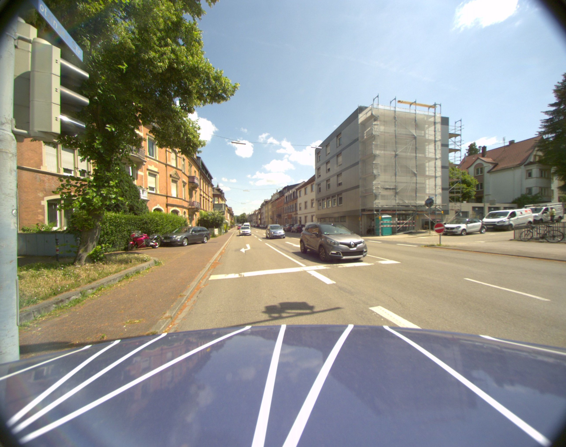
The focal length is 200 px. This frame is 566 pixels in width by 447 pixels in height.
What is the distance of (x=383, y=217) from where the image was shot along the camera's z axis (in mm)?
20623

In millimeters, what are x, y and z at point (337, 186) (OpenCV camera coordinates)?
(7454, -5428, 27822)

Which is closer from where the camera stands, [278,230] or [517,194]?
[278,230]

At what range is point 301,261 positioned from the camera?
8.70 m

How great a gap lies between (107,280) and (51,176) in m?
11.8

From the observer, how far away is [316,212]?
35.2 metres

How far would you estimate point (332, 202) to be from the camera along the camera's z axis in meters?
29.6

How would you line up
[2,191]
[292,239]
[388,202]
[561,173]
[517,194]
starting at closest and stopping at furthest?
[2,191] → [292,239] → [388,202] → [561,173] → [517,194]

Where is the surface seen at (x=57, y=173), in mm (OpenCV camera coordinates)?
(-13695, -3165, 12036)

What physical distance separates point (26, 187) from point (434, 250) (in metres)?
22.2

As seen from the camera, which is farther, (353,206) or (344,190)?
(344,190)

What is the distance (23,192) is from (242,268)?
12862mm

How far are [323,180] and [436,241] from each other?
19865 mm

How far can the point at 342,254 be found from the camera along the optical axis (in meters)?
7.90

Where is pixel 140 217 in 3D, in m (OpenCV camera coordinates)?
(-9.44, -0.56, 13.02)

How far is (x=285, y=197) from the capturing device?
203 ft

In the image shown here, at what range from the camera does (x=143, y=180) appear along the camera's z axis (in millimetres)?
17976

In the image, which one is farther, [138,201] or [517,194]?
[517,194]

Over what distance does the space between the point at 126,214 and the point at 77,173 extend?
438 cm

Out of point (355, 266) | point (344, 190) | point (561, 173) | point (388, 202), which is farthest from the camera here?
point (561, 173)

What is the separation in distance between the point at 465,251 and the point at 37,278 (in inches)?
634

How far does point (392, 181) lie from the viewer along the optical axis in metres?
21.7

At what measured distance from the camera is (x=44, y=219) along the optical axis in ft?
37.2
